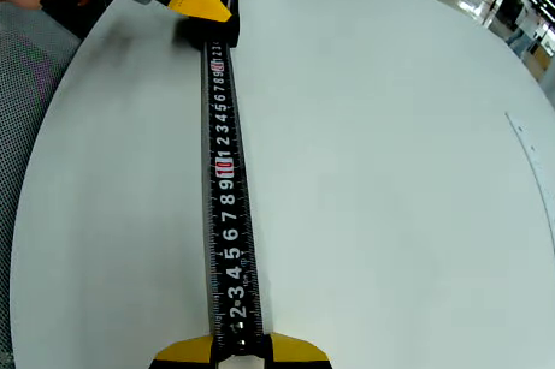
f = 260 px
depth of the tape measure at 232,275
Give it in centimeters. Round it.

12 centimeters.

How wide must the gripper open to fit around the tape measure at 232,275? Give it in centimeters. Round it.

It's about 2 centimeters across.

